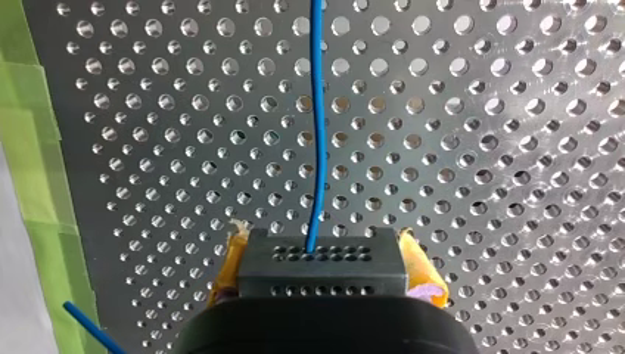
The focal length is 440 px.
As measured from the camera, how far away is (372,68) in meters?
0.233

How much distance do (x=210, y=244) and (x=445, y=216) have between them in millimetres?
153

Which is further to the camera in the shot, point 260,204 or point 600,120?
point 260,204

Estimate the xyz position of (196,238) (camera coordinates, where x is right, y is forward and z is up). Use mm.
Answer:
(-79, 297, -33)

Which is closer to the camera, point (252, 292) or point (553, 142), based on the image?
point (252, 292)

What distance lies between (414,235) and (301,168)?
0.265ft

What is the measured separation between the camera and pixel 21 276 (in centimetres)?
33.7

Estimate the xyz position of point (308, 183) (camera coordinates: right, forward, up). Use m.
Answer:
(-0.003, 0.268, 0.004)

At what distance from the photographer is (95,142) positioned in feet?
0.902

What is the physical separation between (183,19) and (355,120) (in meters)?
0.106

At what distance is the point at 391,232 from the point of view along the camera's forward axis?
122 millimetres

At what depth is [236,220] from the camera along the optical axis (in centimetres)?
28.5

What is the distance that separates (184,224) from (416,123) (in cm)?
16.2

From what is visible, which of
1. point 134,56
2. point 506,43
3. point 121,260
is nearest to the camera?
point 506,43

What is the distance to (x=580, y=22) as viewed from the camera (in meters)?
0.211

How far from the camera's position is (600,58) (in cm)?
21.6

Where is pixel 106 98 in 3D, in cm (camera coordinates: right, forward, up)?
(-12.2, 26.2, 5.4)

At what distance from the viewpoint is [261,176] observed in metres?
0.270

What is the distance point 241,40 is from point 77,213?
0.549 feet

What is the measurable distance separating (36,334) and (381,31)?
35.6cm

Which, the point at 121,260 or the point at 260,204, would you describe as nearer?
the point at 260,204

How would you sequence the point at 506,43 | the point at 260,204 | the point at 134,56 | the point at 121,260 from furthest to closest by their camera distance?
the point at 121,260 → the point at 260,204 → the point at 134,56 → the point at 506,43

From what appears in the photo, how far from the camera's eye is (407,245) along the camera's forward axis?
0.127m
